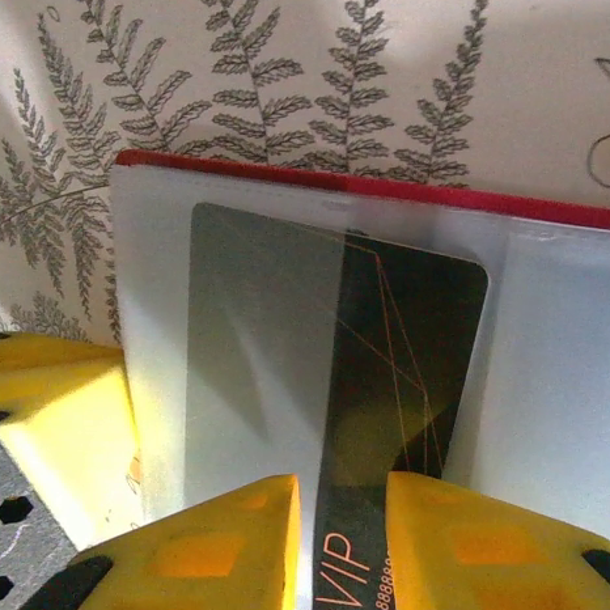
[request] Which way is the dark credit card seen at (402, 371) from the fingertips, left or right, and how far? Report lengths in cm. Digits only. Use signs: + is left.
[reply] -1.0
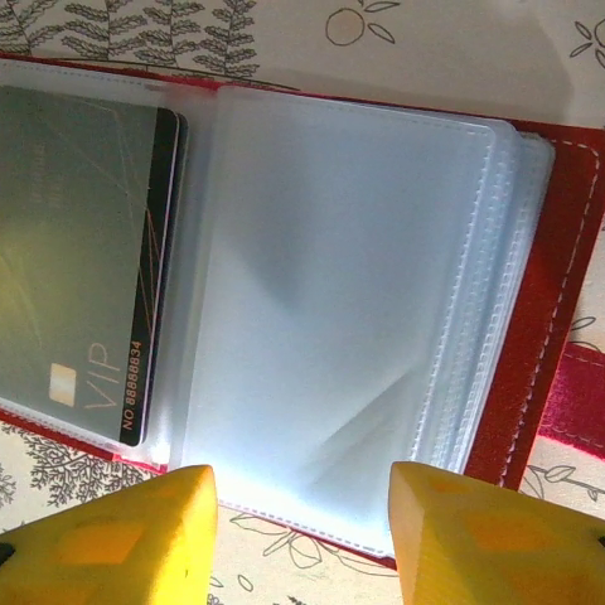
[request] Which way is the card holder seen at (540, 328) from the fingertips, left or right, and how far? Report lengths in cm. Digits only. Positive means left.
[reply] -4.9
